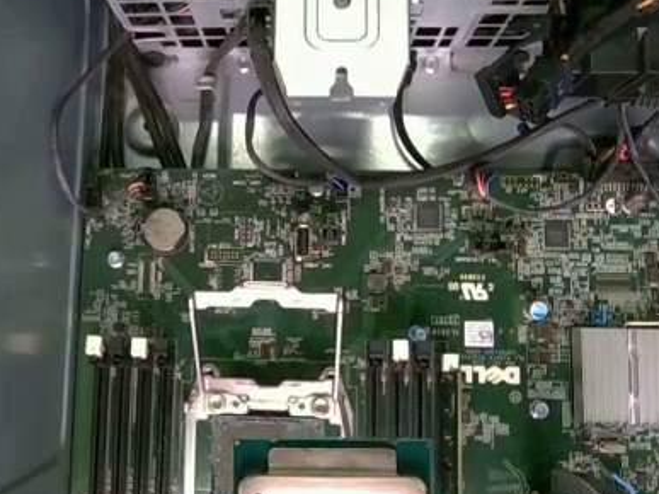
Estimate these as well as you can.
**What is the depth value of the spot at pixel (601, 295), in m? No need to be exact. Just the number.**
0.32

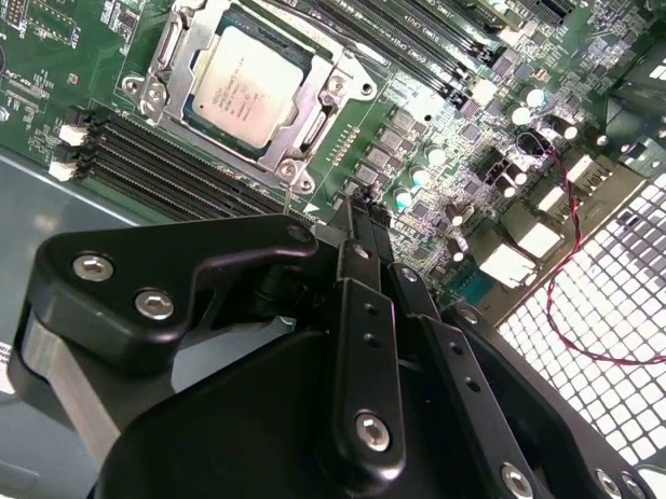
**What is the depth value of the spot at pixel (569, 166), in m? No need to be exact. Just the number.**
0.20

